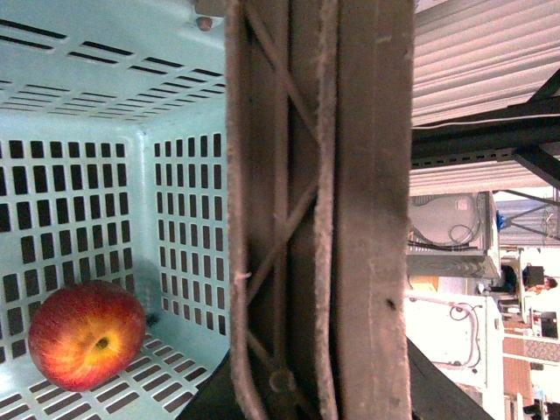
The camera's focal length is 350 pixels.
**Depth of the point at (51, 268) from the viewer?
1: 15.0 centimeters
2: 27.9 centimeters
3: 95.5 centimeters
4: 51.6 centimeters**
2

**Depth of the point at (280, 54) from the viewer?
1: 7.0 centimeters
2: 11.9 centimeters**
1

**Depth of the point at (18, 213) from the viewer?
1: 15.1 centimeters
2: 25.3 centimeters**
2

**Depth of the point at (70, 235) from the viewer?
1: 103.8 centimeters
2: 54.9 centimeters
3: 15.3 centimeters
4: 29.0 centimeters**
4

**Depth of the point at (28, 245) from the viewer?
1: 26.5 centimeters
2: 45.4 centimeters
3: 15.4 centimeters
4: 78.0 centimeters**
1

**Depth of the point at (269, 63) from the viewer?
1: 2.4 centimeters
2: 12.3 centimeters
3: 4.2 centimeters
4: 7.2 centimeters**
4

